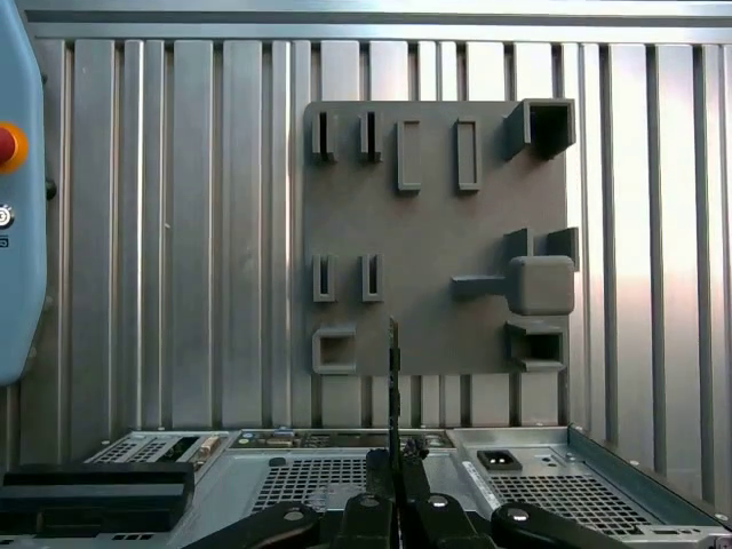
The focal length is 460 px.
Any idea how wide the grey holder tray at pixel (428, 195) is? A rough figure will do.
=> 20 cm
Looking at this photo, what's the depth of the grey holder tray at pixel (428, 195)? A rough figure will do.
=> 36 cm
